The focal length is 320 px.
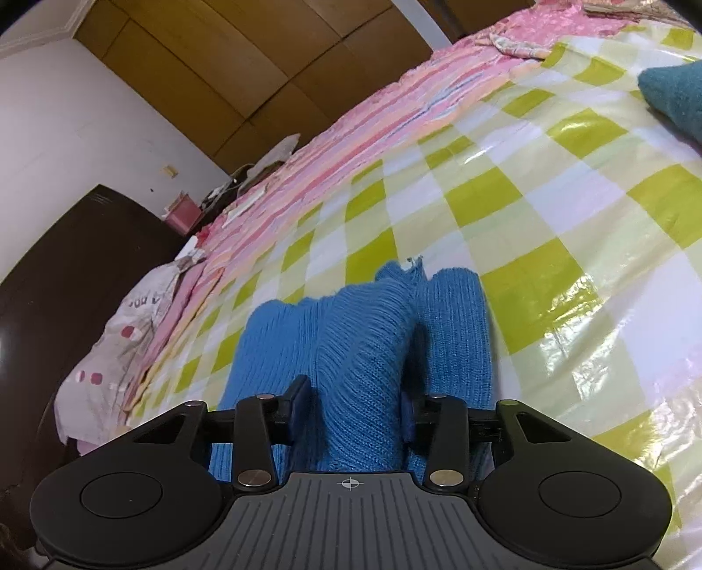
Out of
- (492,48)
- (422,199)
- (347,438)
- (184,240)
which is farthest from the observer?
(184,240)

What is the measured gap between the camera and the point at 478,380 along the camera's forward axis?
12.0 centimetres

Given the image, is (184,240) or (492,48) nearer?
(492,48)

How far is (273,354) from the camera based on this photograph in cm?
18.6

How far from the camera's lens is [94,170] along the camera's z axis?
1225 mm

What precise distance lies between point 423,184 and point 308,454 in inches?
10.42

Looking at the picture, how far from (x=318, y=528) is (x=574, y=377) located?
12.6cm

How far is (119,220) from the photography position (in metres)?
1.18

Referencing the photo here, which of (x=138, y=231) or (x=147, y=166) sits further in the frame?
(x=147, y=166)

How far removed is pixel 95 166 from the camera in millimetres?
1234

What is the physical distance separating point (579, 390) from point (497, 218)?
13.5 cm

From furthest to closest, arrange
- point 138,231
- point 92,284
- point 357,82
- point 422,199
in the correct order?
point 357,82 > point 138,231 > point 92,284 > point 422,199

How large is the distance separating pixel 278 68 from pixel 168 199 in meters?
1.07

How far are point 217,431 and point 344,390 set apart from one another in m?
0.05

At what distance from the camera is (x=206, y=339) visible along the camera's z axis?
46.5cm

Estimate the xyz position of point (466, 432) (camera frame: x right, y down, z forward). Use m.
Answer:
(0.029, 0.032, 0.074)

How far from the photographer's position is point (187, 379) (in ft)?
1.39

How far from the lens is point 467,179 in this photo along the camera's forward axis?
0.843 feet

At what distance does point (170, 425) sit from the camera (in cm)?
7.4

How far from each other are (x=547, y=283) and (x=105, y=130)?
88.08 inches

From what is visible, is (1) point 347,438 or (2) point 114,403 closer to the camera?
(1) point 347,438

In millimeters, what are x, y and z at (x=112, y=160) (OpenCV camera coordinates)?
(-1351, -807, 1350)

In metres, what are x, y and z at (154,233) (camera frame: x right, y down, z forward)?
(-0.916, -0.322, 1.301)
